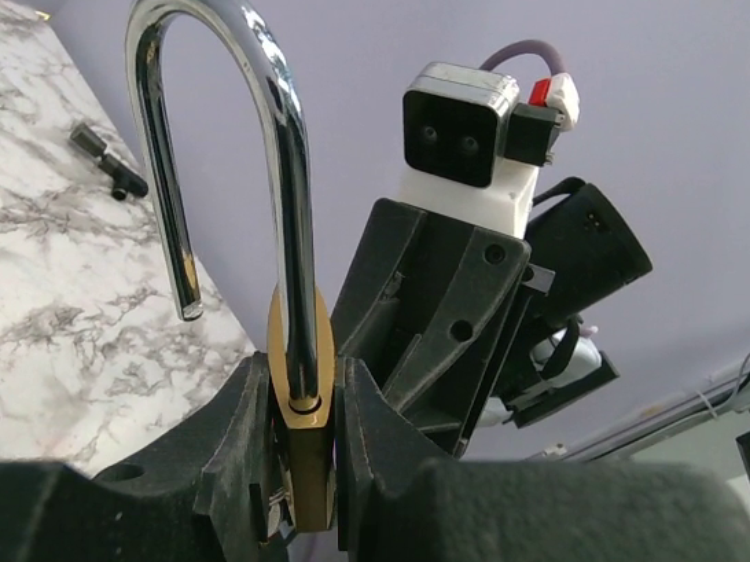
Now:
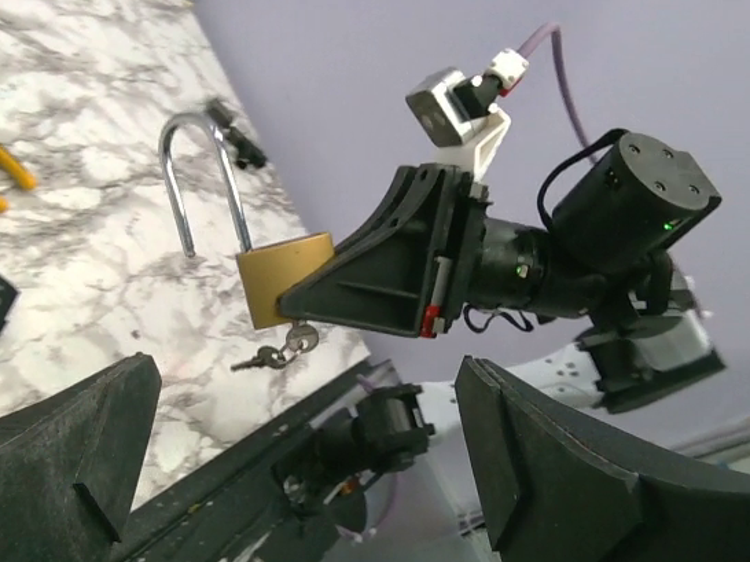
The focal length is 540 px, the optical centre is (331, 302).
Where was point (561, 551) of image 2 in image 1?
on the gripper
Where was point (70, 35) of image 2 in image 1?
out of view
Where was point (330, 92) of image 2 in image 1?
[212, 112]
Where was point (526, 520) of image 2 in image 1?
on the gripper
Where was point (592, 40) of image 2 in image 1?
[472, 54]
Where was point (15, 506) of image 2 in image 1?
on the gripper
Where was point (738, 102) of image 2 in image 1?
[609, 114]
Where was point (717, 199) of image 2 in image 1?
moved
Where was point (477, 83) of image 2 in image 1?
moved
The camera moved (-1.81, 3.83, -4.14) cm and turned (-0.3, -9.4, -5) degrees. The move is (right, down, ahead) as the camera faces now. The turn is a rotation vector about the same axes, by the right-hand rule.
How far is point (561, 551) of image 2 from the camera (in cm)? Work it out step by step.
Same point in image 1: it moves with the camera, so can't triangulate
Depth by eye ≈ 8.7 cm
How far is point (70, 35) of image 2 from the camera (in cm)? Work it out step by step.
Same point in image 1: out of view, so can't triangulate
Depth by eye ≈ 63.9 cm
